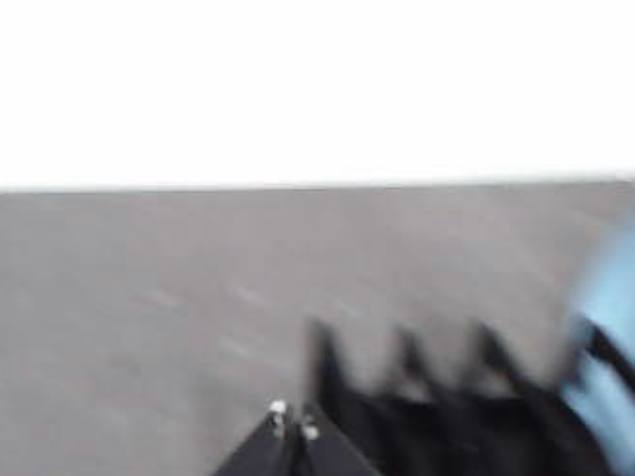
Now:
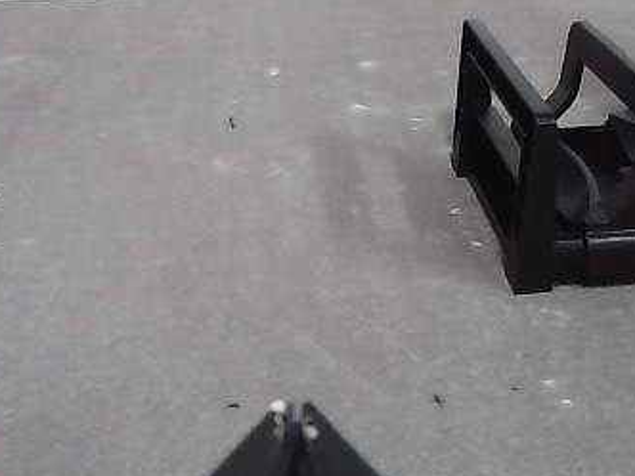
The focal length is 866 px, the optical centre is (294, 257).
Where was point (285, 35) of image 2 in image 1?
[179, 253]
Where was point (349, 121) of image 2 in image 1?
[227, 366]
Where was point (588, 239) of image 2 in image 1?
out of view
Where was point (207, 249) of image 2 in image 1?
out of view
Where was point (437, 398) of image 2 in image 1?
out of view
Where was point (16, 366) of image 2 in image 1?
out of view
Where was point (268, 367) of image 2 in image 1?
out of view
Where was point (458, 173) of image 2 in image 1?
hidden
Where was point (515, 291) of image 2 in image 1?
out of view
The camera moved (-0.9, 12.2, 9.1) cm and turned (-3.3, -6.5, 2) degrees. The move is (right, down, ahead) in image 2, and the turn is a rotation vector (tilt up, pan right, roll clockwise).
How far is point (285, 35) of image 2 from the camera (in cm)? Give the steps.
Match in image 1: (179, 253)
Lens distortion: small
With the camera's turn undone = (179, 253) rotated by (3.3, 6.5, -2) degrees = (277, 206)
Shift in y = 206 − 35 = 171 px
Pixels from centre = 206 − 257 = -51 px
Depth = (focal length × move down − pixels from centre × move ahead) ÷ shift = (866 × 12.2 − (-51) × 9.1) ÷ 171 = (10565.2 − (-464.1)) ÷ 171 = 11029.3 ÷ 171 = 64.5 cm
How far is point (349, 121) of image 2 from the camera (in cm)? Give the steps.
Match in image 1: (227, 366)
Lens distortion: small
With the camera's turn undone = (227, 366) rotated by (3.3, 6.5, -2) degrees = (328, 316)
Shift in y = 316 − 121 = 195 px
Pixels from centre = 316 − 257 = 59 px
Depth = (focal length × move down − pixels from centre × move ahead) ÷ shift = (866 × 12.2 − 59 × 9.1) ÷ 195 = (10565.2 − 536.9) ÷ 195 = 10028.3 ÷ 195 = 51.4 cm
